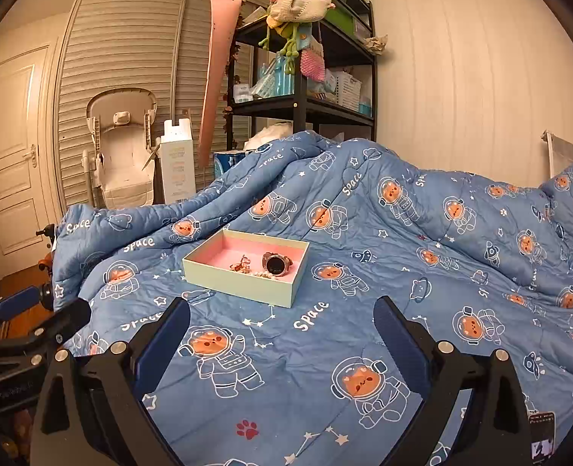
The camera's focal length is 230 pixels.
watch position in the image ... (276, 264)
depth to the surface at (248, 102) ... 0.955 m
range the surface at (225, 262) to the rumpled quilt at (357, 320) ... 0.282 m
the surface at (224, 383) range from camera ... 0.210 m
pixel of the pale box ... (240, 282)
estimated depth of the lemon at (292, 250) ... lemon not visible
